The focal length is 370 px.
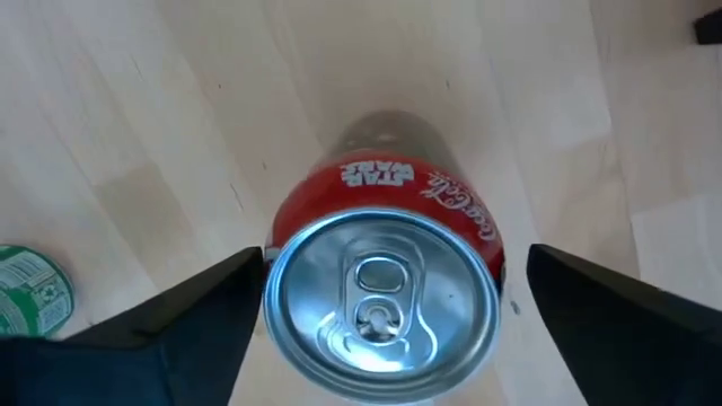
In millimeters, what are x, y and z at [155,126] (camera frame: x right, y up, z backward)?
(-113, 42, -201)

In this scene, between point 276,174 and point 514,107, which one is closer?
point 514,107

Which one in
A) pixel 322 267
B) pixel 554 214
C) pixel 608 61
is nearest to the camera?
pixel 322 267

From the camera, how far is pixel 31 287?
21.4cm

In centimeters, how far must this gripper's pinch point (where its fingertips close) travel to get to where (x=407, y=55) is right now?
11.3

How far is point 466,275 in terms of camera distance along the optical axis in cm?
9.2

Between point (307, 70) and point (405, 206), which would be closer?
point (405, 206)

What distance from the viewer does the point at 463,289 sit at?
0.09m

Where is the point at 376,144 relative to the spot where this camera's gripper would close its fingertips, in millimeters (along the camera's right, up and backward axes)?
(-2, 49, -84)

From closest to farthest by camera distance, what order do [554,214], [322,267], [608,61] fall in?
[322,267]
[608,61]
[554,214]

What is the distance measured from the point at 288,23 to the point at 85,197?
0.534 ft

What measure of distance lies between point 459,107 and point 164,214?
180 millimetres

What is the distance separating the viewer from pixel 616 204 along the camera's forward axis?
192 mm

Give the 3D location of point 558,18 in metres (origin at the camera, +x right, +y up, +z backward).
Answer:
(0.090, 0.083, -0.165)

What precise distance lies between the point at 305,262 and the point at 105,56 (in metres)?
0.18

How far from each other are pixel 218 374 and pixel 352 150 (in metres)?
0.14

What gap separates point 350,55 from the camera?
0.588 ft

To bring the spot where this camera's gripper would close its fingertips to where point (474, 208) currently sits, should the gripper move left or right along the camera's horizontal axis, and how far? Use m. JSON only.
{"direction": "right", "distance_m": 0.019}

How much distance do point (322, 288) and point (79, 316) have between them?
0.25 m

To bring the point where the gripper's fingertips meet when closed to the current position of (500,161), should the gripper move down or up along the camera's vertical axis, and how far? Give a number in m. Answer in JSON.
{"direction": "up", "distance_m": 0.040}

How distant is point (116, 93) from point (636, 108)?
0.871 ft

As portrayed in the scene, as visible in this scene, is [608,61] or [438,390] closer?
[438,390]

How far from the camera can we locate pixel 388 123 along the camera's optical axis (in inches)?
7.43

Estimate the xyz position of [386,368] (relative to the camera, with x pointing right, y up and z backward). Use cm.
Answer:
(0.7, -4.6, -10.1)

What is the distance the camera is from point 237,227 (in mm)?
218

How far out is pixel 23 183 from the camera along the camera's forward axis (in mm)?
222

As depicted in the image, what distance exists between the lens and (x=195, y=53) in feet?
0.61
